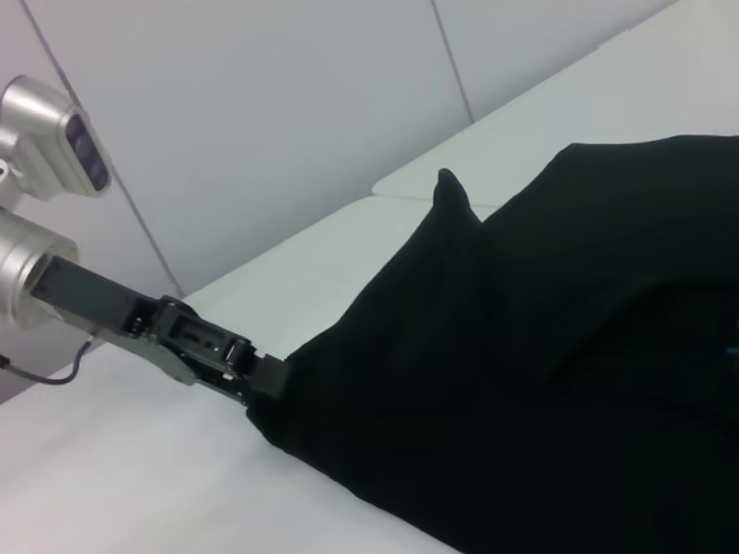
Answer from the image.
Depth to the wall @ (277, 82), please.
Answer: Around 860 millimetres.
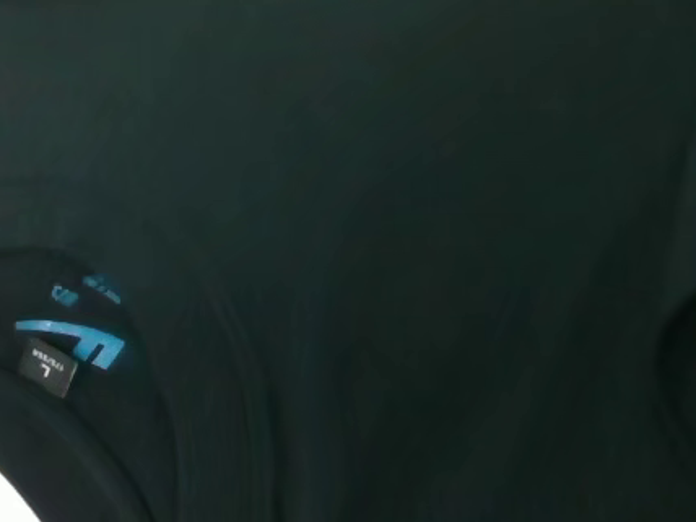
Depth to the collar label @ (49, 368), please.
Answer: Around 290 millimetres.
